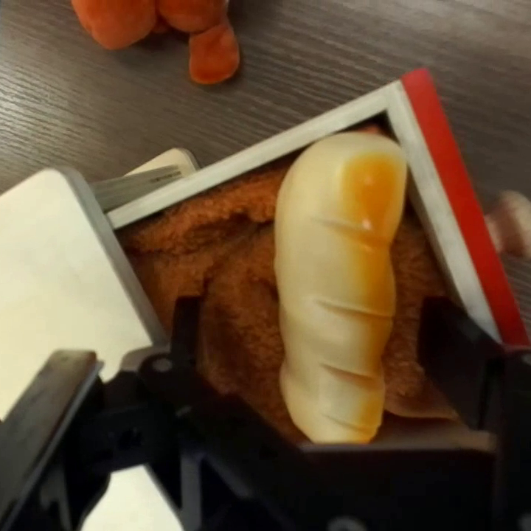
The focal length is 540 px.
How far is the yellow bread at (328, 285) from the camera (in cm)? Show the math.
Actual span ≈ 3.2 cm
Endpoints: (277, 281), (395, 292)
Span in pixels = √((395 − 277)² + (292 − 281)²) = 119 px
Depth = focal length × actual span / span in pixels = 540 × 3.2 / 119 = 14.5 cm
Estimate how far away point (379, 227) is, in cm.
14.0
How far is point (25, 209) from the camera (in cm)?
16.1
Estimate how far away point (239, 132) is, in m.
0.241
